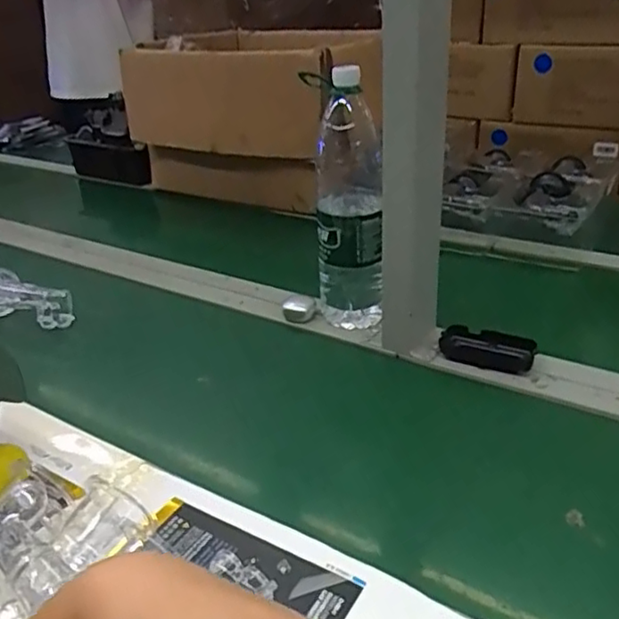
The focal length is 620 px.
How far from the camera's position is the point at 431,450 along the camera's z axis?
1016 mm

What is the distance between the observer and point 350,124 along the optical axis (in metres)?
0.70

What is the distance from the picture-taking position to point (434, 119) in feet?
2.10

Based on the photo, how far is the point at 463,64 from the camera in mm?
1740

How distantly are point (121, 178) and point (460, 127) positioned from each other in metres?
0.98

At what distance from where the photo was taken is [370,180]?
79.9cm

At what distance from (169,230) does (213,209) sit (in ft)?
0.39

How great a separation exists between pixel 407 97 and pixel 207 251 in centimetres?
73.4

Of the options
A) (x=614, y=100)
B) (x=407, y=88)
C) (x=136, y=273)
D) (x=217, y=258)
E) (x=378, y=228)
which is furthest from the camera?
(x=614, y=100)

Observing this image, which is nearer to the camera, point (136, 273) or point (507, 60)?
point (136, 273)

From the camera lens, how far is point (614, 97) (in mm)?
1635

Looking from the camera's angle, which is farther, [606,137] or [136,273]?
[606,137]

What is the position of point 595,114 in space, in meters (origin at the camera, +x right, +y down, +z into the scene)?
(0.767, -0.523, 1.664)

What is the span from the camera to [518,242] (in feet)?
3.37

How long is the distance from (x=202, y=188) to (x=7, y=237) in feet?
1.34

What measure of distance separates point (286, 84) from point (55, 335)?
1.816 feet

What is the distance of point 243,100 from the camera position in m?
1.05

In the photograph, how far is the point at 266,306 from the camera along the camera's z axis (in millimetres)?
911

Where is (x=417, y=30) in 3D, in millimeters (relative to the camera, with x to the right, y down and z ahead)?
(101, -260, 579)

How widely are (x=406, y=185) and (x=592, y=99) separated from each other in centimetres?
126.7

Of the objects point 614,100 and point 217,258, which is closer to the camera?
point 217,258

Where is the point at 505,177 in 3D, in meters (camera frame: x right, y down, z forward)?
(0.359, -0.241, 1.138)

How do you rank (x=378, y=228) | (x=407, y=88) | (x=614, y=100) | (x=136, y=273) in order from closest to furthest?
(x=407, y=88), (x=378, y=228), (x=136, y=273), (x=614, y=100)
